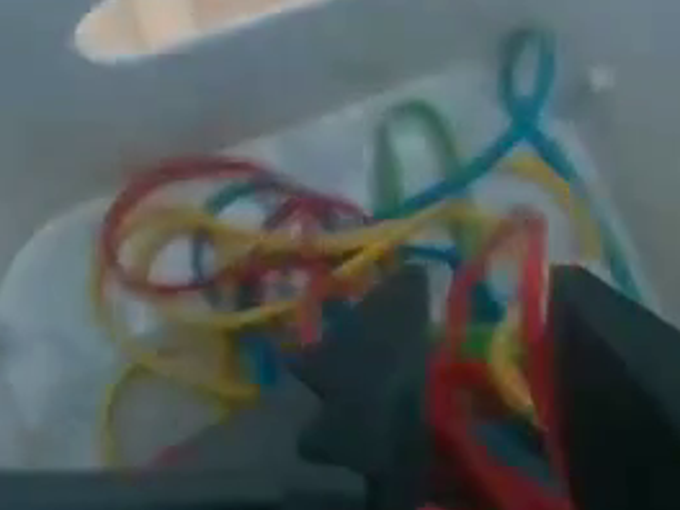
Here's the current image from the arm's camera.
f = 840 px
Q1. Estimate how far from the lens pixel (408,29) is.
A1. about 0.151 m

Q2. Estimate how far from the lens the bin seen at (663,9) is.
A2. about 0.137 m

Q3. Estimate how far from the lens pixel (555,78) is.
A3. about 0.174 m

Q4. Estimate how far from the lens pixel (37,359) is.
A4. about 0.162 m

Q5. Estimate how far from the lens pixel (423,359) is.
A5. about 0.094 m

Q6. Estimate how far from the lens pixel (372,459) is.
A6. about 0.065 m

